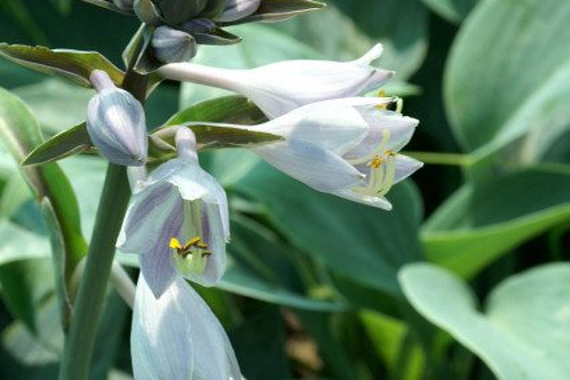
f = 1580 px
depth of the flower tube located at (288,80)
Use cm. Leave out the unit. 34
Out of the spot at (172,204) and the spot at (23,123), which is closer in? spot at (172,204)
how far is it the lavender flower located at (177,222) to the flower tube located at (288,80)
Use cm. Leave out the unit. 4
Depth reading at the lavender flower located at (177,222) in cm? Leave out the unit. 33
How far into the scene is the spot at (207,134), counting from the camera in cm? Leave out the unit. 34
How far into the scene is the spot at (177,220), counting from the camera in cm? Leave out the unit. 33
Quick check: how far is the spot at (172,204) from the spot at (207,134) in cm? Leave out the unit. 2
